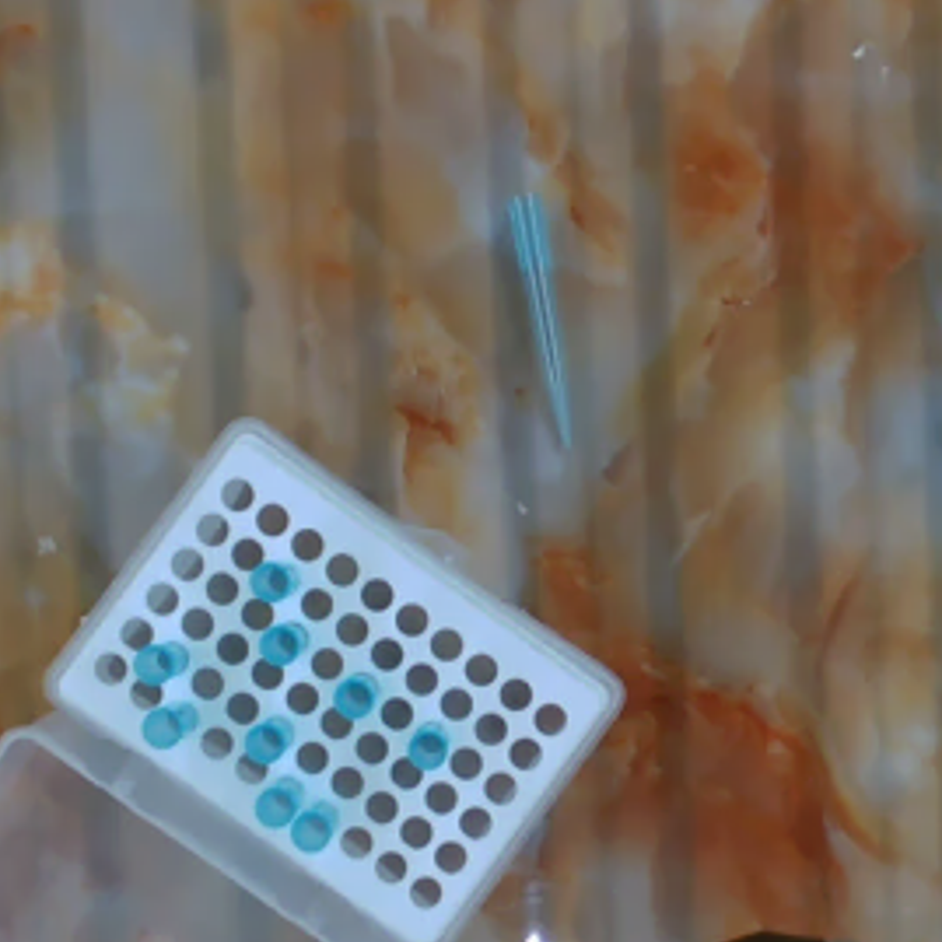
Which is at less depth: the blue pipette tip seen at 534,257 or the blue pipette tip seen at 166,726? It's the blue pipette tip seen at 166,726.
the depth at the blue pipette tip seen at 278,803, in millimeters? Roughly 377 mm from the viewpoint.
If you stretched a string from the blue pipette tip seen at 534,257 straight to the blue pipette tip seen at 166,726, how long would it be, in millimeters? About 163 mm apart.
